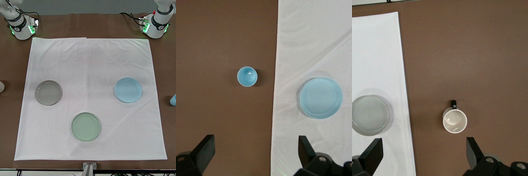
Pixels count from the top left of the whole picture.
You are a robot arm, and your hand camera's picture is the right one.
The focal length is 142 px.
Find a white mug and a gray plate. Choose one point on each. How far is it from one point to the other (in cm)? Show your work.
White mug: pixel (455, 121), depth ≈ 62.5 cm
Gray plate: pixel (369, 115), depth ≈ 63.2 cm
Gap across the image ≈ 38.5 cm
Depth gap = 63.2 - 62.5 = 0.7 cm
Total distance = √(gap across the image² + depth gap²) = √(38.5² + 0.7²) = 38.5 cm
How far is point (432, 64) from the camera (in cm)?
62.1
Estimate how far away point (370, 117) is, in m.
0.63
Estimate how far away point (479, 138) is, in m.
0.64
